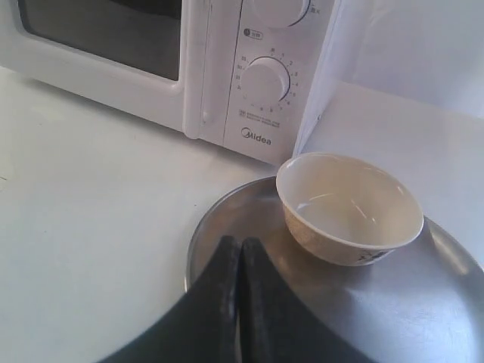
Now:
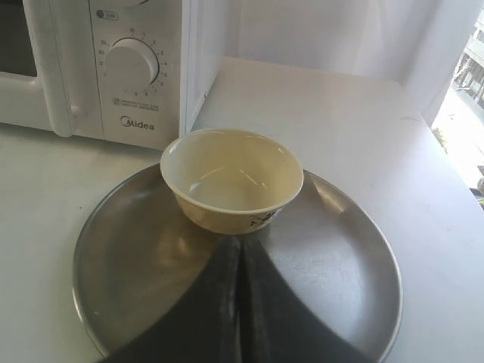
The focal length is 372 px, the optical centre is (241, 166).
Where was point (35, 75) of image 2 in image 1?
[176, 79]
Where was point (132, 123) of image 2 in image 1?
[251, 135]
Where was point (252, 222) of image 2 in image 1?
[362, 257]
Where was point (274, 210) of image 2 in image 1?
[387, 250]
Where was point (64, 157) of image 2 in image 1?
[185, 156]
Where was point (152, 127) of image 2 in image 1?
[269, 142]
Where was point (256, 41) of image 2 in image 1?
[376, 69]
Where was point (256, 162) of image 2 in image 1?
[368, 194]
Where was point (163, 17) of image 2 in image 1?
[306, 40]
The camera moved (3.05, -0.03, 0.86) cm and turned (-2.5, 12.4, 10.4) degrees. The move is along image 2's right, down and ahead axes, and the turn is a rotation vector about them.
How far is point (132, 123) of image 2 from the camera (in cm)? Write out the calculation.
In image 1: (251, 135)
Lens distortion: small
With the camera's turn undone = (251, 135) rotated by (2.5, -12.4, -10.4) degrees = (162, 124)
Parallax in x = 162 - 132 = 30 px
Pixels from centre = 162 - 241 = -79 px
Depth = (focal length * move right - pixels from centre * move ahead) / parallax = (372 * 3.05 - (-79) * 0.86) / 30 = (1134.6 - (-67.94)) / 30 = 1202.54 / 30 = 40.1 cm
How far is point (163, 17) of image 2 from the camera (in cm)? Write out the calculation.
In image 1: (306, 40)
Lens distortion: small
With the camera's turn undone = (306, 40) rotated by (2.5, -12.4, -10.4) degrees = (200, 20)
Parallax in x = 200 - 163 = 37 px
Pixels from centre = 200 - 241 = -41 px
Depth = (focal length * move right - pixels from centre * move ahead) / parallax = (372 * 3.05 - (-41) * 0.86) / 37 = (1134.6 - (-35.26)) / 37 = 1169.86 / 37 = 31.6 cm
